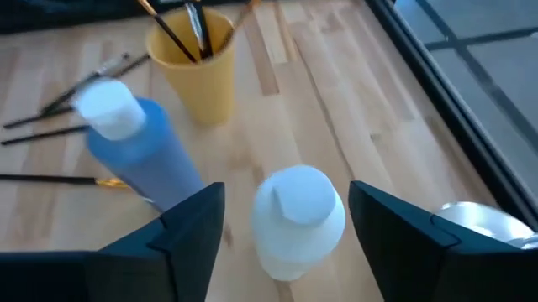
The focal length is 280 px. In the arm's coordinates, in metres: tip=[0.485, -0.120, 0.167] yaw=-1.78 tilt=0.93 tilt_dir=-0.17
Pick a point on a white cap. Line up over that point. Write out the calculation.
White cap: pixel (107, 105)
Spot straight below the gripper: (294, 202)
Error right in the image ≈ -0.094 m
Error up in the image ≈ 0.052 m
Image right, in the arm's axes = (cos(yaw), sin(yaw)) = (cos(-1.78), sin(-1.78)) = (-0.208, -0.978)
Image up, in the arm's axes = (-sin(yaw), cos(yaw)) = (0.978, -0.208)
Move = error right * image right + error up * image up = -0.094 * (-0.208, -0.978) + 0.052 * (0.978, -0.208) = (0.070, 0.081) m
Goal = tip + move = (0.485, -0.120) + (0.070, 0.081) = (0.555, -0.039) m
Length of the move = sqrt(0.070^2 + 0.081^2) = 0.107 m
Lined up before the move (within 0.02 m)? 0.107 >= 0.02, so no
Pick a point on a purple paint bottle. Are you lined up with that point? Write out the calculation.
Purple paint bottle: pixel (135, 146)
Spot straight below the gripper: (294, 202)
Error right in the image ≈ -0.088 m
Error up in the image ≈ 0.043 m
Image right, in the arm's axes = (cos(yaw), sin(yaw)) = (cos(-1.78), sin(-1.78)) = (-0.208, -0.978)
Image up, in the arm's axes = (-sin(yaw), cos(yaw)) = (0.978, -0.208)
Move = error right * image right + error up * image up = -0.088 * (-0.208, -0.978) + 0.043 * (0.978, -0.208) = (0.060, 0.077) m
Goal = tip + move = (0.485, -0.120) + (0.060, 0.077) = (0.545, -0.043) m
Length of the move = sqrt(0.060^2 + 0.077^2) = 0.098 m
Lined up (within 0.02 m)? 0.098 >= 0.02, so no
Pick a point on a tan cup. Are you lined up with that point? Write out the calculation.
Tan cup: pixel (200, 80)
Spot straight below the gripper: (294, 202)
Error right in the image ≈ -0.077 m
Error up in the image ≈ 0.146 m
Image right, in the arm's axes = (cos(yaw), sin(yaw)) = (cos(-1.78), sin(-1.78)) = (-0.208, -0.978)
Image up, in the arm's axes = (-sin(yaw), cos(yaw)) = (0.978, -0.208)
Move = error right * image right + error up * image up = -0.077 * (-0.208, -0.978) + 0.146 * (0.978, -0.208) = (0.159, 0.045) m
Goal = tip + move = (0.485, -0.120) + (0.159, 0.045) = (0.644, -0.075) m
Length of the move = sqrt(0.159^2 + 0.045^2) = 0.165 m
Lined up (within 0.02 m)? 0.165 >= 0.02, so no
